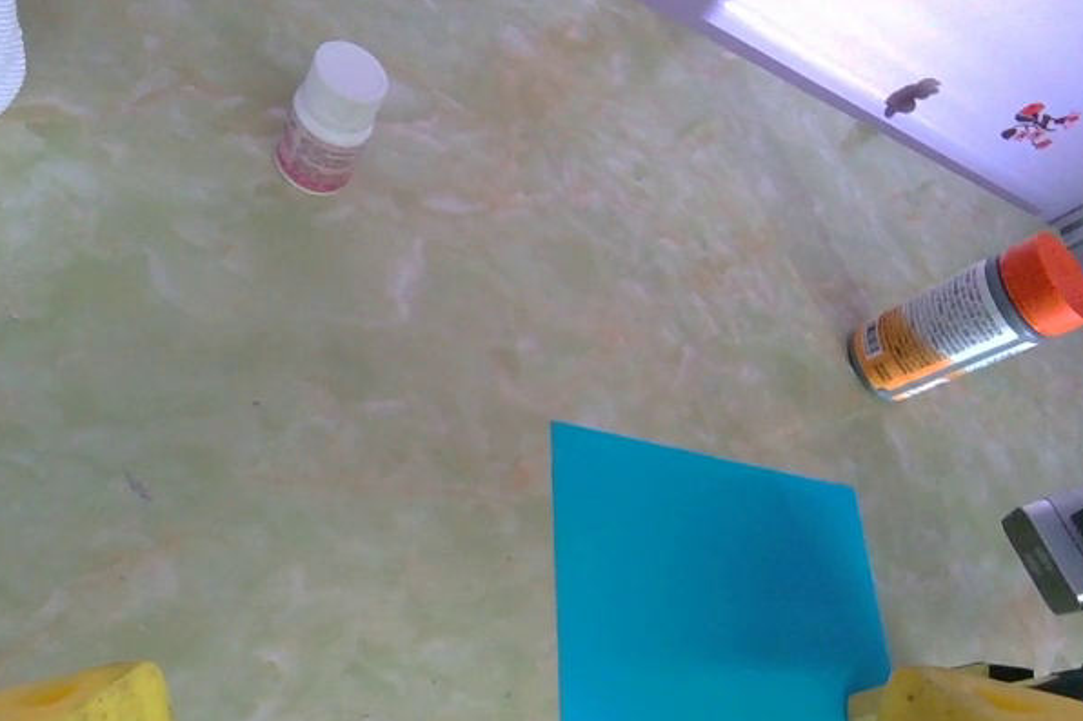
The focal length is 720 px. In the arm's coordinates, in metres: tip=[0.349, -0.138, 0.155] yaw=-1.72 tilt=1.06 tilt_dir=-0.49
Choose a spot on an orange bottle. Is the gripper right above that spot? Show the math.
Orange bottle: at (1016, 298)
Spot straight below the gripper: (273, 718)
Error right in the image ≈ 0.310 m
Error up in the image ≈ 0.207 m
Image right, in the arm's axes = (cos(yaw), sin(yaw)) = (cos(-1.72), sin(-1.72)) = (-0.149, -0.989)
Image up, in the arm's axes = (-sin(yaw), cos(yaw)) = (0.989, -0.149)
Move = error right * image right + error up * image up = 0.310 * (-0.149, -0.989) + 0.207 * (0.989, -0.149) = (0.159, -0.337) m
New position = tip + move = (0.349, -0.138) + (0.159, -0.337) = (0.508, -0.475) m
Length of the move = sqrt(0.159^2 + (-0.337)^2) = 0.373 m
Lined up (within 0.02 m)? 0.373 >= 0.02, so no
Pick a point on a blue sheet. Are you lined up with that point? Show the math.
Blue sheet: at (722, 625)
Spot straight below the gripper: (273, 718)
Error right in the image ≈ 0.182 m
Error up in the image ≈ 0.048 m
Image right, in the arm's axes = (cos(yaw), sin(yaw)) = (cos(-1.72), sin(-1.72)) = (-0.149, -0.989)
Image up, in the arm's axes = (-sin(yaw), cos(yaw)) = (0.989, -0.149)
Move = error right * image right + error up * image up = 0.182 * (-0.149, -0.989) + 0.048 * (0.989, -0.149) = (0.020, -0.187) m
New position = tip + move = (0.349, -0.138) + (0.020, -0.187) = (0.369, -0.325) m
Length of the move = sqrt(0.020^2 + (-0.187)^2) = 0.188 m
Lined up (within 0.02 m)? 0.188 >= 0.02, so no
